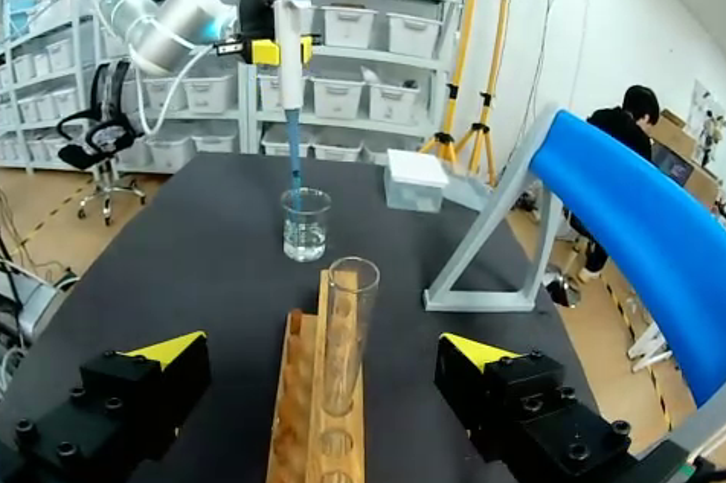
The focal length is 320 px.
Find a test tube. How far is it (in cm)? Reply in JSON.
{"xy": [354, 276], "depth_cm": 13.2}
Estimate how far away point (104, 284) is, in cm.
36.5
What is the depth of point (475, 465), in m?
0.209
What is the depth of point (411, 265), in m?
0.446
